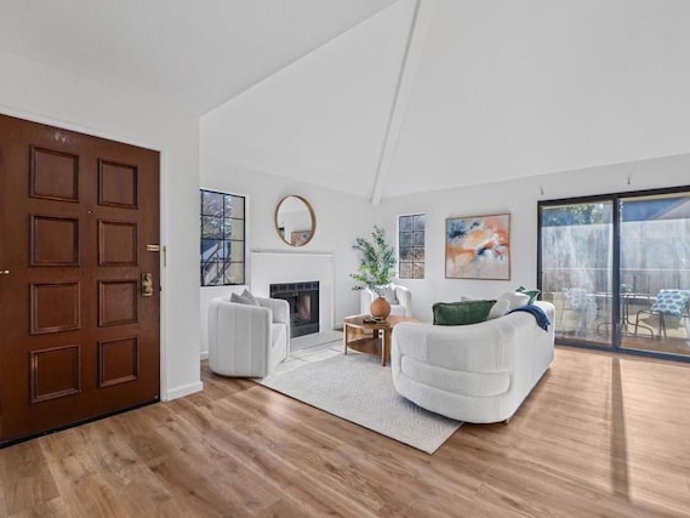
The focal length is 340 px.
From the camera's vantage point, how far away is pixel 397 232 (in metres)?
6.37

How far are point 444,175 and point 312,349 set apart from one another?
3.31 metres

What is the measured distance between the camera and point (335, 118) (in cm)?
422

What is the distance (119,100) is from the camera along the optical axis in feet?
8.43

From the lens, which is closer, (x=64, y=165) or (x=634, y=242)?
(x=64, y=165)

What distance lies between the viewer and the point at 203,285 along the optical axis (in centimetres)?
409

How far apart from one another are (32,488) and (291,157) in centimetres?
395

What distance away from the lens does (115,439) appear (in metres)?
2.23

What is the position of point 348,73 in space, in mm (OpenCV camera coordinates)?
(41, -1945, 3590)

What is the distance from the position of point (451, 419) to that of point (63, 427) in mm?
2671

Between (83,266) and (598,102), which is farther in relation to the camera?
(598,102)

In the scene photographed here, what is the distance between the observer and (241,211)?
4486 millimetres

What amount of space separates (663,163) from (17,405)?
6.36 m

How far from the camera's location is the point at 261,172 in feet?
15.4

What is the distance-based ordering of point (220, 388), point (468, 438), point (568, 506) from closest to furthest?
1. point (568, 506)
2. point (468, 438)
3. point (220, 388)

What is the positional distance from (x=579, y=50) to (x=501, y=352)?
287cm

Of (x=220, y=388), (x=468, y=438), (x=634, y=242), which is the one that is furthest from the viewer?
(x=634, y=242)

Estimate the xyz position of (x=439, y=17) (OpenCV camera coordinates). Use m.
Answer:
(0.88, -2.23, 3.15)

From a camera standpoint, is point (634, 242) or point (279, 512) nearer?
point (279, 512)

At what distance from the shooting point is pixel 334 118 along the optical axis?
4219 mm

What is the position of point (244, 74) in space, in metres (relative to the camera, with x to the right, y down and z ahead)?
(-0.73, -1.34, 2.51)

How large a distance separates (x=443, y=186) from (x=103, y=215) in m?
4.67

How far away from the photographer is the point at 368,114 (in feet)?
14.1
